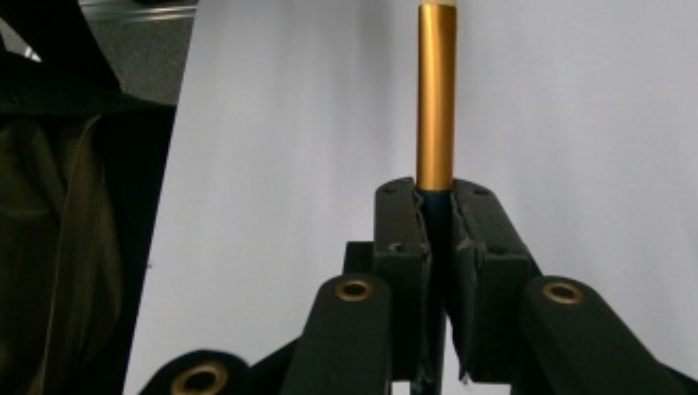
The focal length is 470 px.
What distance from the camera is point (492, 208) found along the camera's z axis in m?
0.085

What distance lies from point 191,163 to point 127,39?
107.1 centimetres

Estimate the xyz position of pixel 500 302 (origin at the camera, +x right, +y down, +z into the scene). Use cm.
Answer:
(2.3, 1.6, 7.1)

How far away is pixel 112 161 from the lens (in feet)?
1.374

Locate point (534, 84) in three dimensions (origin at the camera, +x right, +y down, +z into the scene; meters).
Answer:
(0.115, -0.070, 0.275)

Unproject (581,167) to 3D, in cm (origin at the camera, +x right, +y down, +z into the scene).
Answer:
(13.0, -1.7, 24.8)

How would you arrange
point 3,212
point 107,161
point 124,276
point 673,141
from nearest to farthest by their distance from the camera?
point 673,141 → point 3,212 → point 124,276 → point 107,161

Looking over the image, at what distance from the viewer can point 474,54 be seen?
0.292 m

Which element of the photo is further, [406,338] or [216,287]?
[216,287]

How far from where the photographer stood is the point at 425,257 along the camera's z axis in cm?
7.3

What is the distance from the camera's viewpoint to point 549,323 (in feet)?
0.195

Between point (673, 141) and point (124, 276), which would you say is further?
point (124, 276)

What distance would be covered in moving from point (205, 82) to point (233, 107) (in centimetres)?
3.0

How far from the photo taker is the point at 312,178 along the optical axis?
10.80 inches

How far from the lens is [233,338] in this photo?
9.62 inches

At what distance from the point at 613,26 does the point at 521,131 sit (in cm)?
10.2

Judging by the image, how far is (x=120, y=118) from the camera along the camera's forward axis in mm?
443

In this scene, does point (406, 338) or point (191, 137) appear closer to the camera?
point (406, 338)

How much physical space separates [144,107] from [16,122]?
105 millimetres

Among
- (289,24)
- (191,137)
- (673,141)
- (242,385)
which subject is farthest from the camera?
(289,24)

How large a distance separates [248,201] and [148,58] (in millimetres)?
1032

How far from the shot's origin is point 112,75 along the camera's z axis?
1.839 ft

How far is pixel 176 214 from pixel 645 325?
0.838 ft
